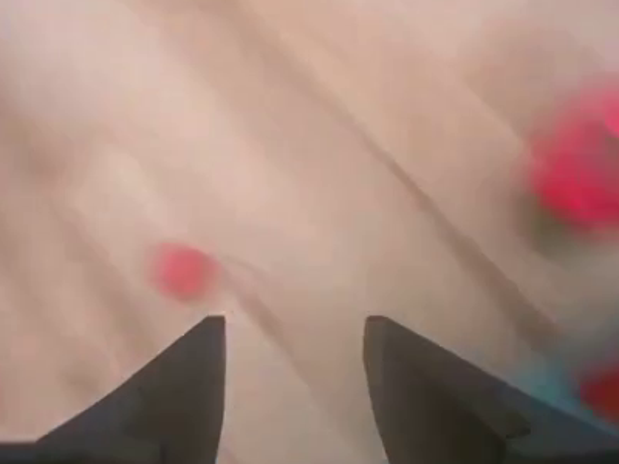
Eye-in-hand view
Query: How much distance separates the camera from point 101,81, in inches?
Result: around 10.1 inches
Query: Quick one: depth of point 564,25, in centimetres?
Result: around 23.1 centimetres
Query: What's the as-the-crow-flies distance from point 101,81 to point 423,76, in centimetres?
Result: around 16.3 centimetres
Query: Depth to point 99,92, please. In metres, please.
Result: around 0.255 metres
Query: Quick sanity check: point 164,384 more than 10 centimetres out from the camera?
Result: no
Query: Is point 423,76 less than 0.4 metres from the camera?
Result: yes
